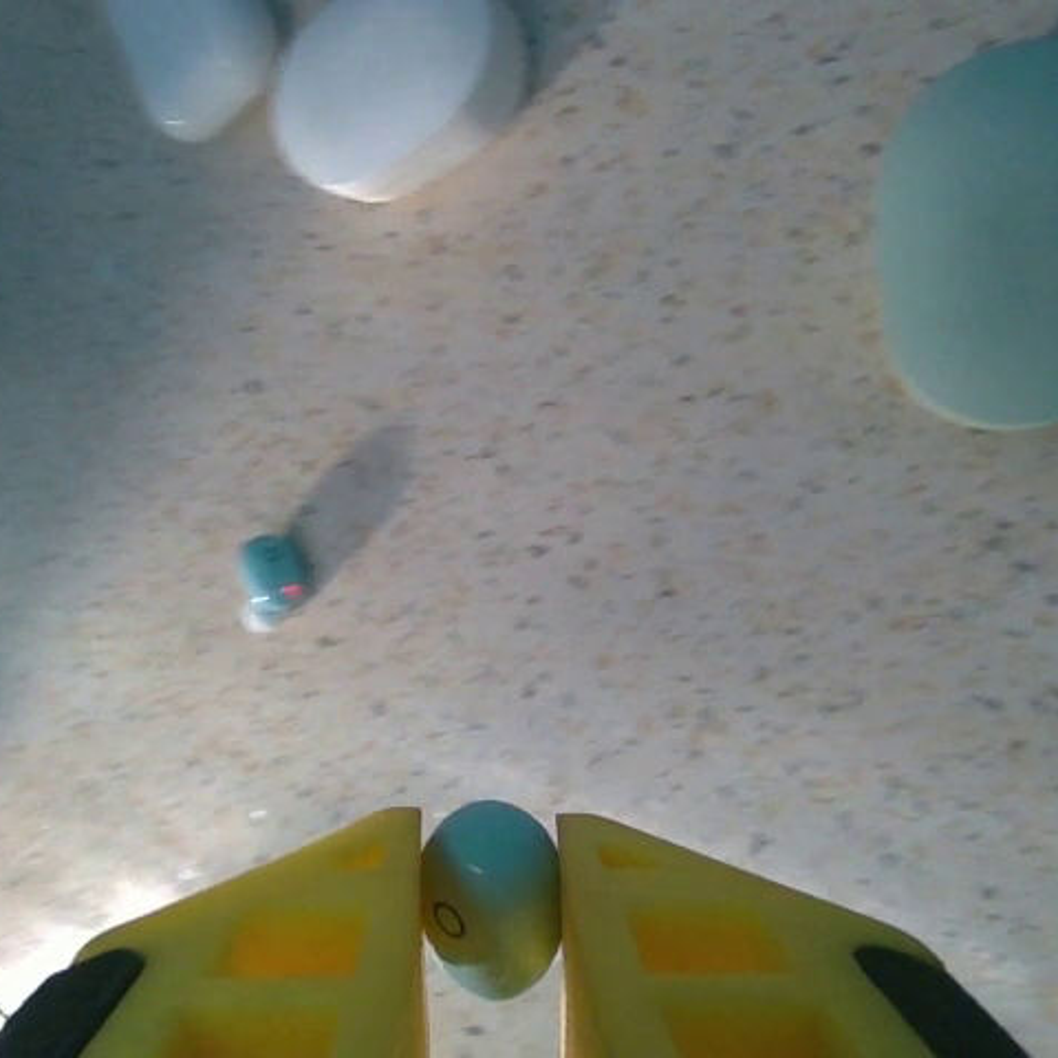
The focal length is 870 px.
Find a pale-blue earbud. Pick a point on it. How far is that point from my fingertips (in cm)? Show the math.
Where the fingertips would meet: pixel (494, 858), depth ≈ 9.3 cm
Pale-blue earbud: pixel (492, 904), depth ≈ 8.3 cm
Forward = object depth − fingertip depth = 8.3 − 9.3 = -1.0 cm
Right of the fingertips ≈ 0.0 cm
Down from the fingertips ≈ 0.1 cm
Total distance = √(forward² + right² + down²) = √((-1.0)² + 0.0² + 0.1²) = 1.0 cm
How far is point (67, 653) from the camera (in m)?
0.29
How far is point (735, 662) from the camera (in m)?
0.18
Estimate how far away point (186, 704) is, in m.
0.27
